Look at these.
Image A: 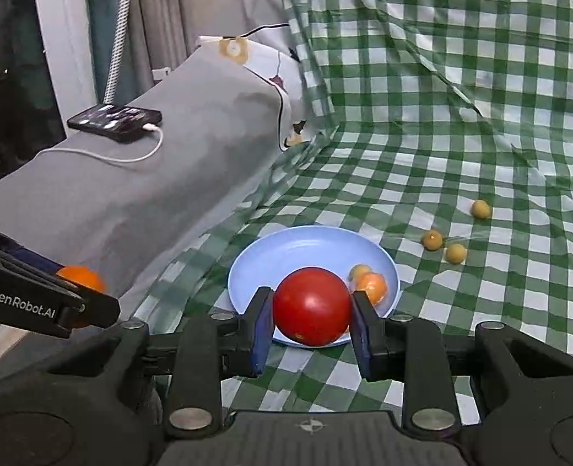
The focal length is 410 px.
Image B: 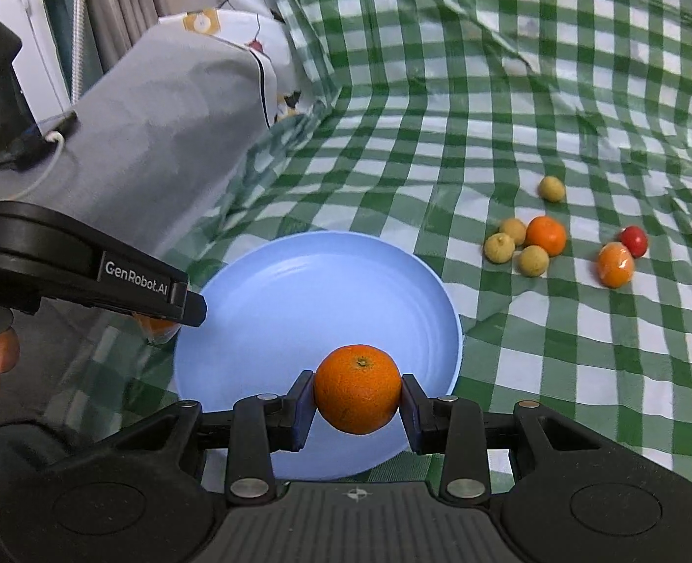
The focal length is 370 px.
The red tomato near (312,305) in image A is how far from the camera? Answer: Around 13.0 cm
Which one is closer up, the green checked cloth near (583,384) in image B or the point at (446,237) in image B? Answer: The green checked cloth near (583,384) in image B
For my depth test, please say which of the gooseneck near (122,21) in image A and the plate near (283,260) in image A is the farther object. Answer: The gooseneck
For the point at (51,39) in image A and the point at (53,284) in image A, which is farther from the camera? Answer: The point at (51,39) in image A
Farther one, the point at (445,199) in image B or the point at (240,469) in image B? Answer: The point at (445,199) in image B
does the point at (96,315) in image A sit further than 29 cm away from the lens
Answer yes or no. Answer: No
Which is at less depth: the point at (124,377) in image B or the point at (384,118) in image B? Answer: The point at (124,377) in image B
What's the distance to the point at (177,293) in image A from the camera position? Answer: Around 46.3 cm
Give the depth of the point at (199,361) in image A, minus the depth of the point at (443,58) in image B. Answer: -37.2 cm
